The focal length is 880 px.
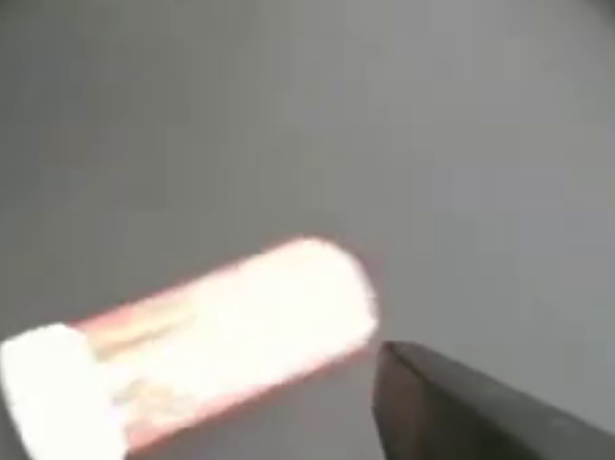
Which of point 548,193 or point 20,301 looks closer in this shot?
point 20,301

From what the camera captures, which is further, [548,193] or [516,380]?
[548,193]

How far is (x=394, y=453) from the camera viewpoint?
106 mm

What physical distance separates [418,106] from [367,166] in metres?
0.022

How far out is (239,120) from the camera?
0.192m

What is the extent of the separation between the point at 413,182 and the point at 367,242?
1.9 centimetres

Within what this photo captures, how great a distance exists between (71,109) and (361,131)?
0.065 m

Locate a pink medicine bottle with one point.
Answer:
[188,358]

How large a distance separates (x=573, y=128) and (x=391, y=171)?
0.167 ft

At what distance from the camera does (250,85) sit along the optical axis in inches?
7.70

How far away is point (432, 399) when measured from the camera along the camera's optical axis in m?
0.095

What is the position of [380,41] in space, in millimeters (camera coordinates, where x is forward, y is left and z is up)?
(214, -16, 44)

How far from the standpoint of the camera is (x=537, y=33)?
9.20 inches

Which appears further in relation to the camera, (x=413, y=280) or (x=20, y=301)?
(x=413, y=280)

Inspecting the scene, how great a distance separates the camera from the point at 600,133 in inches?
9.04

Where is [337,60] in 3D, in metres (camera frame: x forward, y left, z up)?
(0.207, -0.006, 0.039)

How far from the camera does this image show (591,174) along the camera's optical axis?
22.4 centimetres

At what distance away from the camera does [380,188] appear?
7.88 inches
